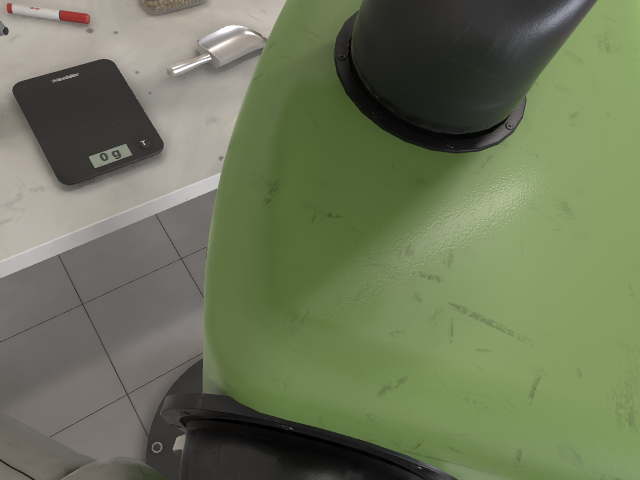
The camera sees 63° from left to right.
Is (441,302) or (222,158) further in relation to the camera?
(222,158)

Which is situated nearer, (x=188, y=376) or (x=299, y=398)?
(x=299, y=398)

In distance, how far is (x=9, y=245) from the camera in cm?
73.7

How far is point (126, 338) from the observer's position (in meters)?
1.428

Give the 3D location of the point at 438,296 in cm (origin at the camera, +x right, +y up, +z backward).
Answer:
(3.7, -1.8, -16.2)

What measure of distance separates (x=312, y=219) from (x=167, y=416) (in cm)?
10.8

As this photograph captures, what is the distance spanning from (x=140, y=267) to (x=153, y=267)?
0.037 meters

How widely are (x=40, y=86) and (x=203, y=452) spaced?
854mm

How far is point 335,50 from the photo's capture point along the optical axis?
20.1cm

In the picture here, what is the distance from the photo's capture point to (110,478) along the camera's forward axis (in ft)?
0.678

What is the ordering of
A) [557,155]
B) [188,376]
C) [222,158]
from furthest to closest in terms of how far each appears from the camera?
[188,376] → [222,158] → [557,155]

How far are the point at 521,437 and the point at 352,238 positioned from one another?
0.253 feet

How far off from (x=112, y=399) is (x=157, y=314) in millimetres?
251

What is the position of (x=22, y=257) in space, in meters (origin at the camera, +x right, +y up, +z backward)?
(-0.427, -0.025, -0.743)

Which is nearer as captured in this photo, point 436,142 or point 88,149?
point 436,142

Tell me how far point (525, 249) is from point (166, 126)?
2.638 ft

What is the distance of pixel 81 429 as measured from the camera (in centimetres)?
130.6

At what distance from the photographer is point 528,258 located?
17.6cm

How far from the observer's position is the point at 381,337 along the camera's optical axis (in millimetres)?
152

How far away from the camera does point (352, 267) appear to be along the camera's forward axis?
16.1cm

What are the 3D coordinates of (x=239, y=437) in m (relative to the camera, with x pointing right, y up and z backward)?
(-0.027, -0.066, -0.173)

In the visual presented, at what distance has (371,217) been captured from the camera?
0.560ft

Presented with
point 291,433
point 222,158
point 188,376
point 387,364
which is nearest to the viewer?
point 387,364
